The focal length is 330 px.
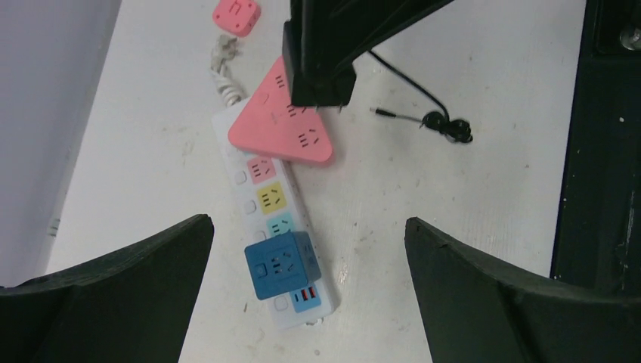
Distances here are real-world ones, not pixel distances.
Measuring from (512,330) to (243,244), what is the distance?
414 millimetres

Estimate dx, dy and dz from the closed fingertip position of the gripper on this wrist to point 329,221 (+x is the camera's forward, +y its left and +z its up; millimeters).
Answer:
(277, -20, -29)

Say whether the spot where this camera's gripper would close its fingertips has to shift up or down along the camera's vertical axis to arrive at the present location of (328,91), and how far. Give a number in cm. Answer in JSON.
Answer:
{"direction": "up", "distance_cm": 6.8}

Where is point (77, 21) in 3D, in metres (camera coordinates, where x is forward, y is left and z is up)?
(0.536, 0.400, 0.272)

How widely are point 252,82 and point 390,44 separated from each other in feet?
0.67

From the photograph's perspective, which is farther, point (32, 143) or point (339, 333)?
point (32, 143)

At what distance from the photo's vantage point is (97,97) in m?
0.55

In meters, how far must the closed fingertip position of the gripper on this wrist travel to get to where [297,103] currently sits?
0.07

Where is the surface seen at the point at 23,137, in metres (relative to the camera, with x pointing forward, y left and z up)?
(0.491, 0.449, 0.073)

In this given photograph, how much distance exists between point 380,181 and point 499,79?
0.19 metres

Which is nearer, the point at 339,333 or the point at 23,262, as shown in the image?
the point at 339,333

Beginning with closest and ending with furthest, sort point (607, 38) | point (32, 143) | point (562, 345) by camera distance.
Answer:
point (562, 345)
point (607, 38)
point (32, 143)

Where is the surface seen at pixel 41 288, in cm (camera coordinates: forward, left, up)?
(6.6, 5.7, -2.1)

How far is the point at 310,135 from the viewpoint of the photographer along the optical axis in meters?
0.39

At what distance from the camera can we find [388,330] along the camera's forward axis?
39.1 cm

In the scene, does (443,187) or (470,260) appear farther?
(443,187)

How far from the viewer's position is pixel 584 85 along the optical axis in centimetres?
37.5

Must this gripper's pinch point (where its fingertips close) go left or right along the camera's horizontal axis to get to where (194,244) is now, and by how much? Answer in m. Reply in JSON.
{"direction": "left", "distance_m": 0.044}

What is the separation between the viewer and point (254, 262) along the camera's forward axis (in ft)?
1.15

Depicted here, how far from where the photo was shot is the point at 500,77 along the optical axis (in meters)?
0.40

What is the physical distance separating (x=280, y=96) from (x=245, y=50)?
14.4 cm

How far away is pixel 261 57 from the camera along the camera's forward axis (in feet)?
1.59

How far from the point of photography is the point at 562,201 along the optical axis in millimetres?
366

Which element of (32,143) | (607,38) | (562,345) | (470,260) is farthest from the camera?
(32,143)

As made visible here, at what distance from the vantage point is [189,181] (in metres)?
0.48

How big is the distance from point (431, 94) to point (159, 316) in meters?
0.40

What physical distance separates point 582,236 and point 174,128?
0.55 meters
